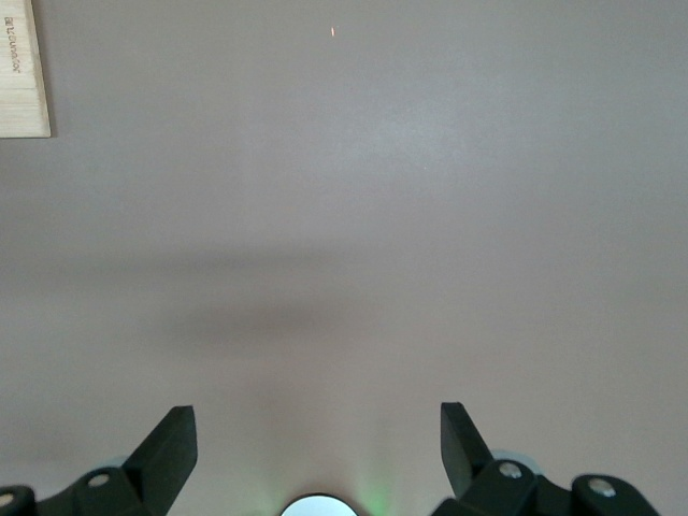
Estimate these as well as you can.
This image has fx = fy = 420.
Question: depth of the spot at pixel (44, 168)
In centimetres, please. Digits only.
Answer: 61.6

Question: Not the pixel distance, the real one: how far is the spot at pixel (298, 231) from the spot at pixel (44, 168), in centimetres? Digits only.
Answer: 39.1

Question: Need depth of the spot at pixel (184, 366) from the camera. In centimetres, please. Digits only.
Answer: 66.8

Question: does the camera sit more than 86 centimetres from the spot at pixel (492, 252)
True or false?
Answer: False.

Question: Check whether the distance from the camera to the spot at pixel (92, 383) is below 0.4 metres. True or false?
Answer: False.

